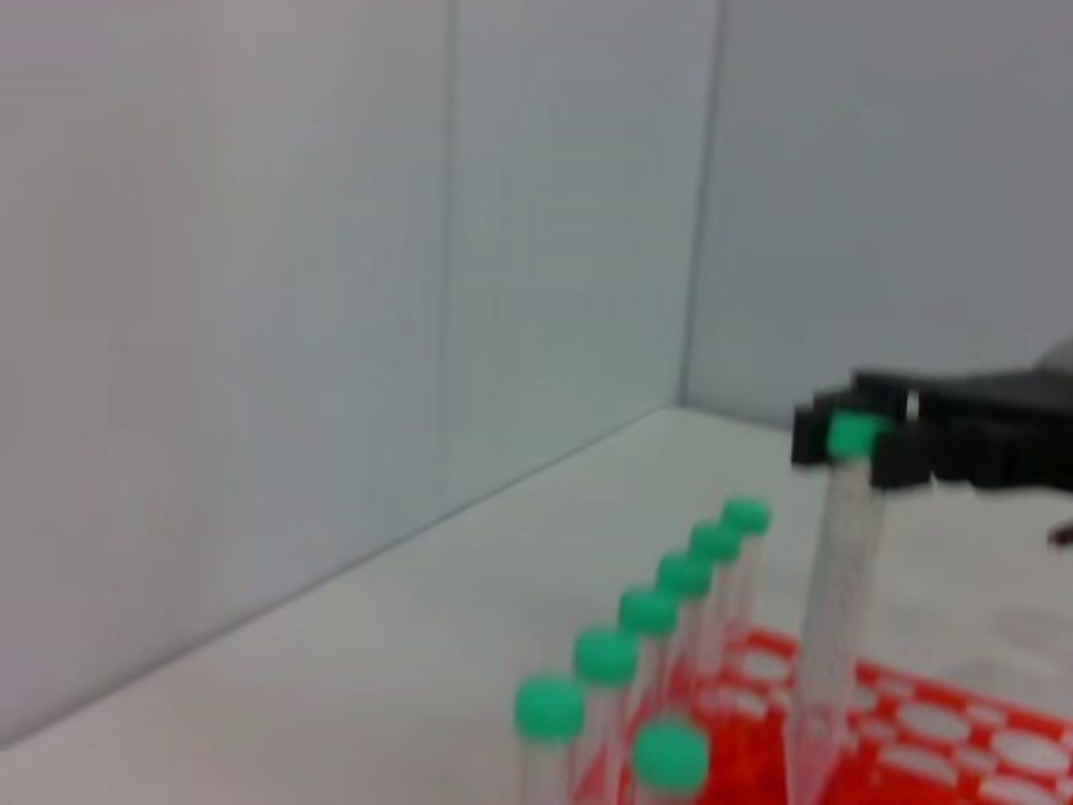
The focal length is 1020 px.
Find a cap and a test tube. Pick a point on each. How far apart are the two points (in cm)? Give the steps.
Cap: at (668, 747), depth ≈ 27.2 cm
Test tube: at (549, 703), depth ≈ 28.7 cm
Difference across the image ≈ 3.2 cm
Depth difference = 28.7 - 27.2 = 1.5 cm
Straight-line distance = √(difference across the image² + depth difference²) = √(3.2² + 1.5²) = 3.5 cm
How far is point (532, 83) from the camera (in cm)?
66.0
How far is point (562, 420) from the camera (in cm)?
79.6
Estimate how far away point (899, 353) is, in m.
0.873
